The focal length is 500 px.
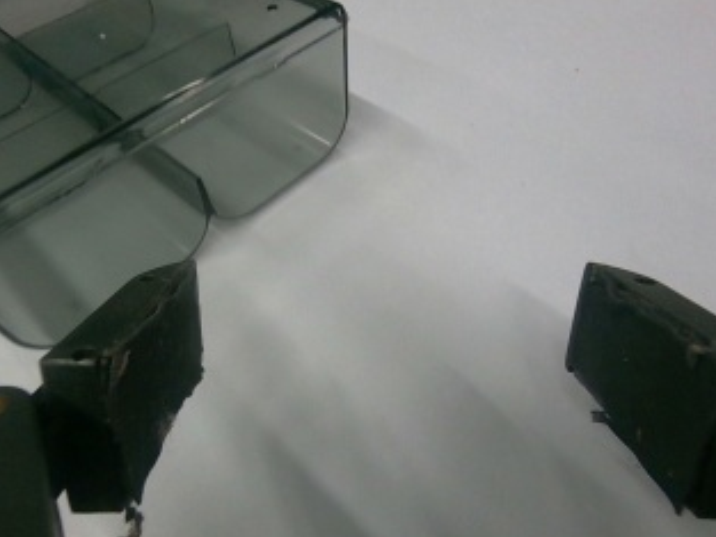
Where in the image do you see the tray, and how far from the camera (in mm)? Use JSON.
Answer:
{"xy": [101, 142], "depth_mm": 109}

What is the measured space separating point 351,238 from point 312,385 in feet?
0.161

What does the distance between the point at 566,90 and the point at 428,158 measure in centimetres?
6.8

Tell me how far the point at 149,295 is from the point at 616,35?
9.07 inches

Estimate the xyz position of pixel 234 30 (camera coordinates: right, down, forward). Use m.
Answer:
(-0.048, -0.092, 0.190)

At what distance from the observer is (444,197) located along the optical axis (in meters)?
0.164

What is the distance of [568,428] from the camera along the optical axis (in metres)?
0.118

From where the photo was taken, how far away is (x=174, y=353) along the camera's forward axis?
0.263 ft

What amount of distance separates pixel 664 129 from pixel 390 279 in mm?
120

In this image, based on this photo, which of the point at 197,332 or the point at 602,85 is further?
the point at 602,85

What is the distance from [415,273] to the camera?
14.6 centimetres

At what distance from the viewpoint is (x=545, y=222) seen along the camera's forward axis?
0.514 feet

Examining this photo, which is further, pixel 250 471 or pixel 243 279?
pixel 243 279

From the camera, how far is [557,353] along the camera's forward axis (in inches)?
5.11

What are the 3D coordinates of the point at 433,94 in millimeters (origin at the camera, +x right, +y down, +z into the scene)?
(30, -69, 198)

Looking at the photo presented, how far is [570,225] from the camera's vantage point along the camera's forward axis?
15.6 cm

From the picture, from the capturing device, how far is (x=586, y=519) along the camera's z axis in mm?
106

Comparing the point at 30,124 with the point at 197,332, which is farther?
the point at 30,124
